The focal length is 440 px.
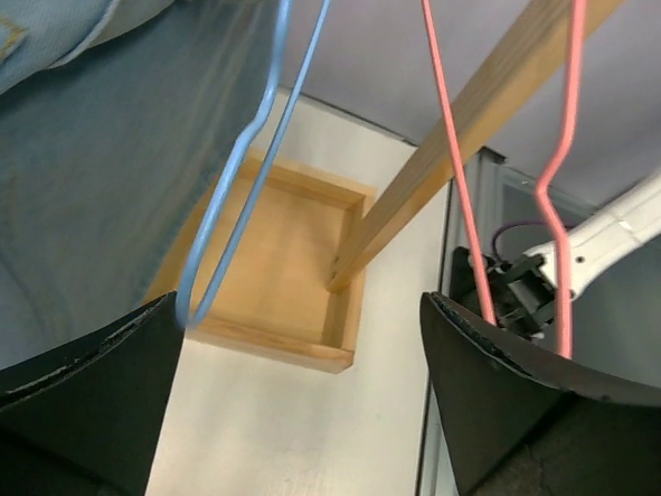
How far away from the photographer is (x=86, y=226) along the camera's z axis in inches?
9.96

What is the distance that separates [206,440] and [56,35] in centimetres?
39.8

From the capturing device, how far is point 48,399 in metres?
0.07

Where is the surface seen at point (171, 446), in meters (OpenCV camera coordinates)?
(-0.158, 0.197, 0.428)

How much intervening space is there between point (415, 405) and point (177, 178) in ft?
1.25

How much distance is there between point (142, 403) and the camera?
112 millimetres

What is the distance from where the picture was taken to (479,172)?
735 millimetres

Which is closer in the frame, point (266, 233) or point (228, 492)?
point (228, 492)

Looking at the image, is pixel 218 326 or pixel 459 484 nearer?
pixel 459 484

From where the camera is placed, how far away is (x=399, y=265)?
609 millimetres

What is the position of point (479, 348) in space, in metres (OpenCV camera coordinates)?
(0.033, 0.022, 0.098)

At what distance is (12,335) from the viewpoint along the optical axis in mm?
221

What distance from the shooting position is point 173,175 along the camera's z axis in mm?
328

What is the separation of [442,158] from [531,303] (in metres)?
0.24

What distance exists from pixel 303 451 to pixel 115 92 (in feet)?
1.30

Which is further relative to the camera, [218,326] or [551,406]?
[218,326]

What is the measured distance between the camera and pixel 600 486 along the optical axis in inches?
2.38
